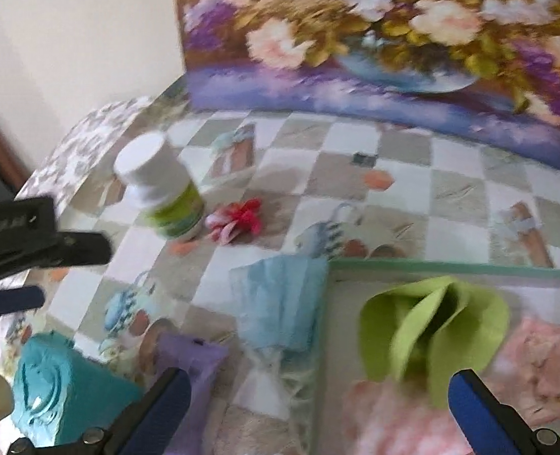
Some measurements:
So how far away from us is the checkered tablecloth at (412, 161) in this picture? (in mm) 310 millimeters.
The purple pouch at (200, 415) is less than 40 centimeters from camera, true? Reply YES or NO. YES.
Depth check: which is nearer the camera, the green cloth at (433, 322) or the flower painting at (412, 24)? The green cloth.
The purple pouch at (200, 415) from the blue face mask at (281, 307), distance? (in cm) 9.9 centimeters.
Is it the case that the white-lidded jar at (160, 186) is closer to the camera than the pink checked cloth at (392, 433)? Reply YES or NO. NO.
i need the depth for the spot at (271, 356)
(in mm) 202 millimeters.
